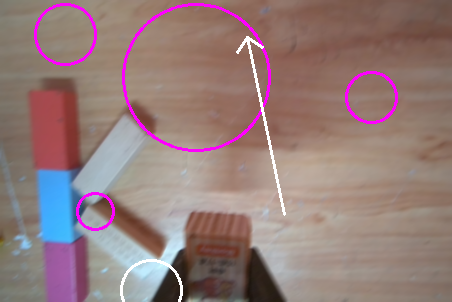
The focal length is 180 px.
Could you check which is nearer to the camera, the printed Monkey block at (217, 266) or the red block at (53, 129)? the printed Monkey block
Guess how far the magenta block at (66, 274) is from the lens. 16.5 cm
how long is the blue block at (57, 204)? 6.0 cm
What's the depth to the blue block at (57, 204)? 15.8 cm
